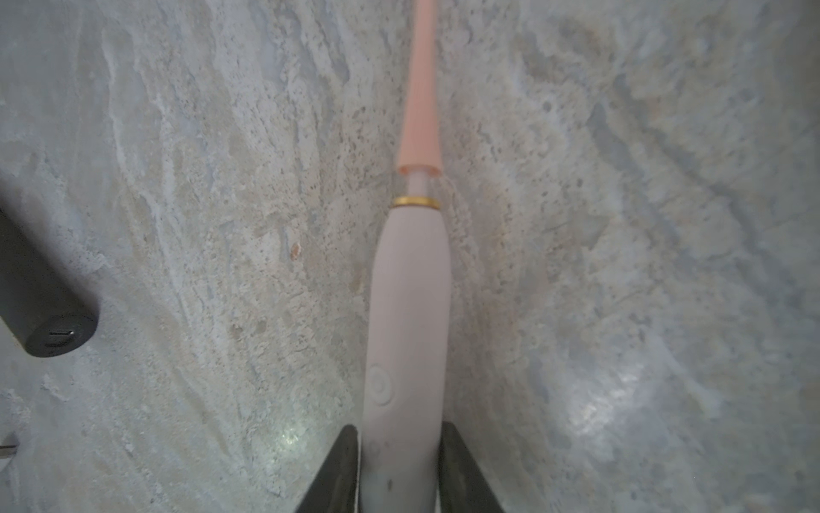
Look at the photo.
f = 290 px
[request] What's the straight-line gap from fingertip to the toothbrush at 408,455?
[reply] 2.2 cm
